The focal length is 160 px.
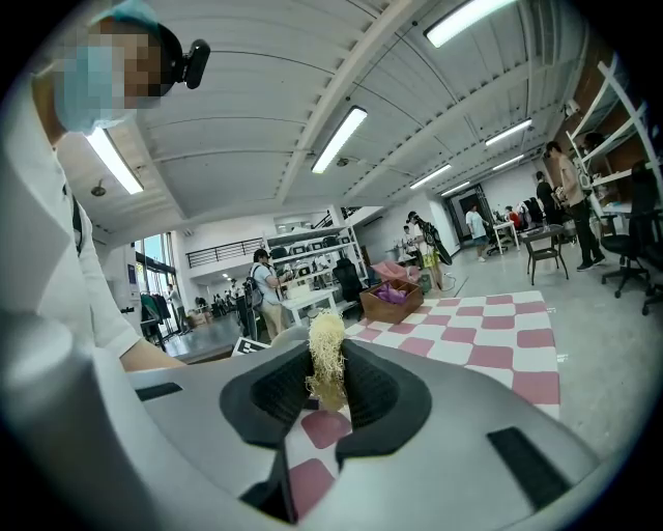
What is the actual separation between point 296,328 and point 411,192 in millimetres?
5510

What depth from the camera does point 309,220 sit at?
6.229m

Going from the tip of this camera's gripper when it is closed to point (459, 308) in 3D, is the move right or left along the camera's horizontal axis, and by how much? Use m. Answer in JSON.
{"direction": "right", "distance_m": 0.429}

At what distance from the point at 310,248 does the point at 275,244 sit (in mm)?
740

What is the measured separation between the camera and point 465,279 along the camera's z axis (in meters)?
2.642

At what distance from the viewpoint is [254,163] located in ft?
6.908

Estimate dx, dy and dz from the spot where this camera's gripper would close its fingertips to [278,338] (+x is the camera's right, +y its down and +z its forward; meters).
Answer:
(-0.261, 0.339, 0.641)

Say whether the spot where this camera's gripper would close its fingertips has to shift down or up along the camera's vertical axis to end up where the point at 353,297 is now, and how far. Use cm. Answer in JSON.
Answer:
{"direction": "down", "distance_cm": 58.1}

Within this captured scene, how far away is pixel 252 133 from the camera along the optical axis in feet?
5.043

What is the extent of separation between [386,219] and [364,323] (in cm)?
536.4

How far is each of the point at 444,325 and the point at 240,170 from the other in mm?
3020

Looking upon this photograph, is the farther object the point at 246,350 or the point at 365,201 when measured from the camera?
the point at 365,201

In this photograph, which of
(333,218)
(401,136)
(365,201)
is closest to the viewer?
(401,136)

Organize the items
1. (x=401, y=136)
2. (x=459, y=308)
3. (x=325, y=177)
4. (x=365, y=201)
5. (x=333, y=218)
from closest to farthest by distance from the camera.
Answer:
(x=459, y=308), (x=401, y=136), (x=325, y=177), (x=333, y=218), (x=365, y=201)

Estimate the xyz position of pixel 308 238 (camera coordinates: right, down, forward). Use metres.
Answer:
(-0.489, -0.577, 3.510)

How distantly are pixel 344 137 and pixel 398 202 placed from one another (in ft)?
13.365

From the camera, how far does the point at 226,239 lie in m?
5.918

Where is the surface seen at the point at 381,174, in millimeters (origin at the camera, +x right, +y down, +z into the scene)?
(1321, -2249, 3556)

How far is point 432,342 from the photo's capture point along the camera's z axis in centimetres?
32.4

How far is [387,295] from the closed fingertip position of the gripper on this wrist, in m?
0.464

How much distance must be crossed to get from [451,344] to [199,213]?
3.907 m

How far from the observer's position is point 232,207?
2.935 meters

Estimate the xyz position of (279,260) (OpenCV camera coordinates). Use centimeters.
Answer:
(-91.4, -4.6, 275.7)

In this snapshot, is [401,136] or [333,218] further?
[333,218]

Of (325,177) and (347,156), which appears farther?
(325,177)

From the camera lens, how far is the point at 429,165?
349.6cm

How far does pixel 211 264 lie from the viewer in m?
5.808
